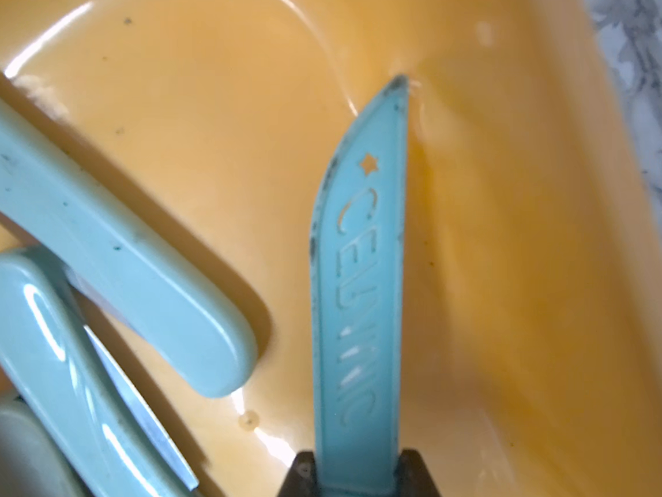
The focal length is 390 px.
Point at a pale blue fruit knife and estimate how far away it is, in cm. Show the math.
Pixel: (342, 257)
Edges: (313, 338), (400, 340)
Apparent span = sqrt((400 - 313)^2 + (340 - 338)^2) = 87 px
Physical span ≈ 1.9 cm
Distance = focal length * physical span / apparent span = 390 * 1.9 / 87 = 8.5 cm
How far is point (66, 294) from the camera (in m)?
0.100
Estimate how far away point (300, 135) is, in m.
0.102
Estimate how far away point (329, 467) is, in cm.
8.5
